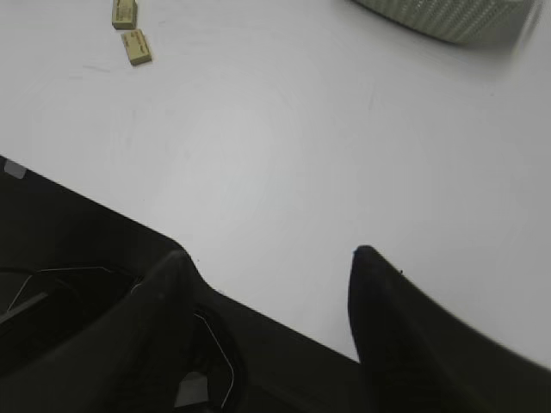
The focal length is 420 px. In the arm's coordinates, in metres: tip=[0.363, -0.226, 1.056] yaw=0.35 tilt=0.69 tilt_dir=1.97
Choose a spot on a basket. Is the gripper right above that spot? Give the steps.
Basket: pixel (450, 21)
Spot straight below the gripper: (280, 295)
Offset right in the picture ≈ 0.167 m
Offset up in the picture ≈ 0.250 m
Picture right, in the arm's axes = (cos(yaw), sin(yaw)) = (cos(0.35), sin(0.35)) = (0.939, 0.343)
Picture up, in the arm's axes = (-sin(yaw), cos(yaw)) = (-0.343, 0.939)
Move = offset right × picture right + offset up × picture up = 0.167 × (0.939, 0.343) + 0.250 × (-0.343, 0.939) = (0.071, 0.292) m
New position = tip + move = (0.363, -0.226) + (0.071, 0.292) = (0.434, 0.066) m
Length of the move = √(0.071² + 0.292²) = 0.301 m
Lined up (within 0.02 m)? 0.301 ≥ 0.02, so no
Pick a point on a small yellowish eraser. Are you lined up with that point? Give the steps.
Small yellowish eraser: pixel (134, 42)
Spot straight below the gripper: (280, 295)
Offset right in the picture ≈ -0.142 m
Offset up in the picture ≈ 0.250 m
Picture right, in the arm's axes = (cos(yaw), sin(yaw)) = (cos(0.35), sin(0.35)) = (0.939, 0.343)
Picture up, in the arm's axes = (-sin(yaw), cos(yaw)) = (-0.343, 0.939)
Move = offset right × picture right + offset up × picture up = -0.142 × (0.939, 0.343) + 0.250 × (-0.343, 0.939) = (-0.219, 0.186) m
New position = tip + move = (0.363, -0.226) + (-0.219, 0.186) = (0.144, -0.040) m
Length of the move = √((-0.219)² + 0.186²) = 0.287 m
Lined up (within 0.02 m)? 0.287 ≥ 0.02, so no
